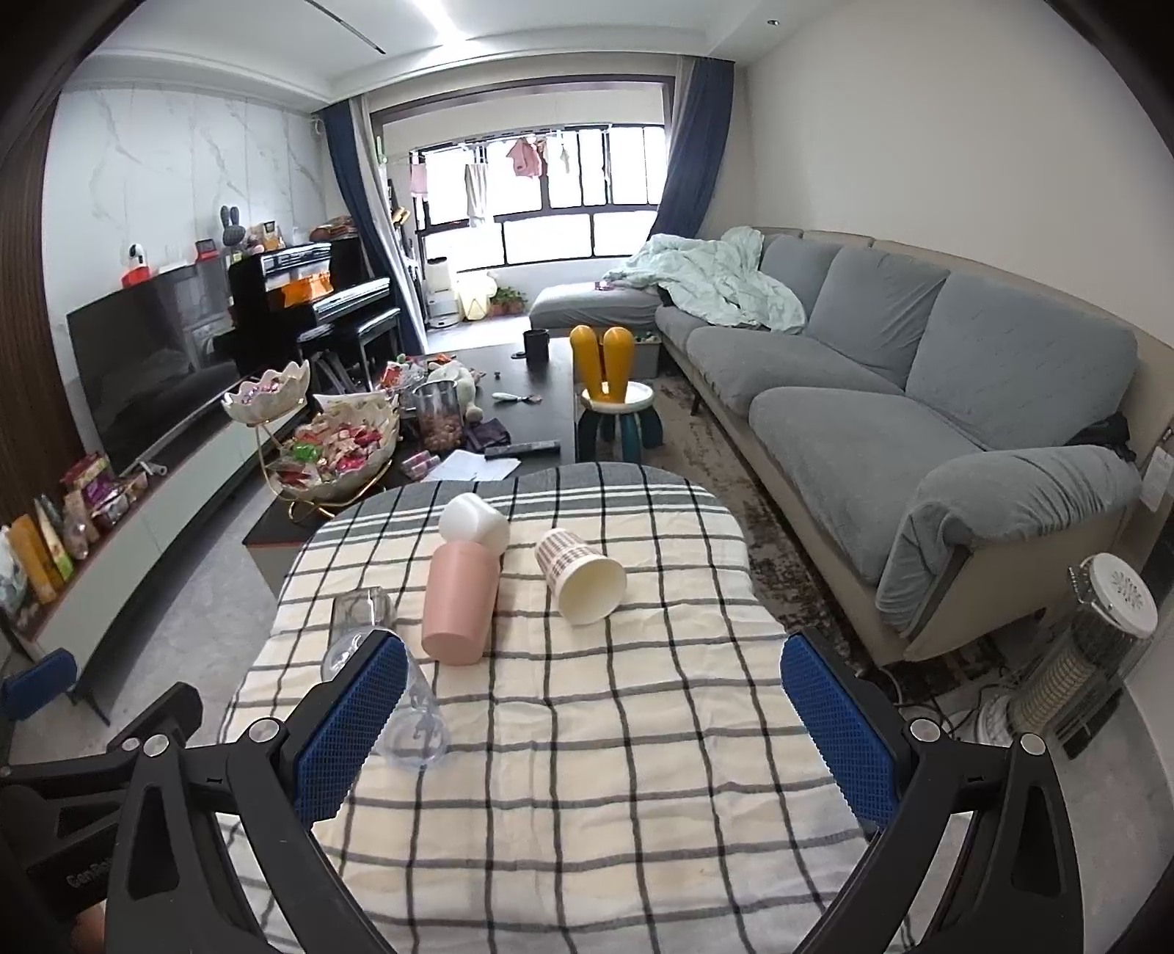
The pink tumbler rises 7cm from the table.
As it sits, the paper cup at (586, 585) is 7cm tall.
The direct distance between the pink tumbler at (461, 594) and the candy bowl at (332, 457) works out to 56cm.
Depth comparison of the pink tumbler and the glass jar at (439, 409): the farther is the glass jar.
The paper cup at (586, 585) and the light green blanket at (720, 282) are 206cm apart.
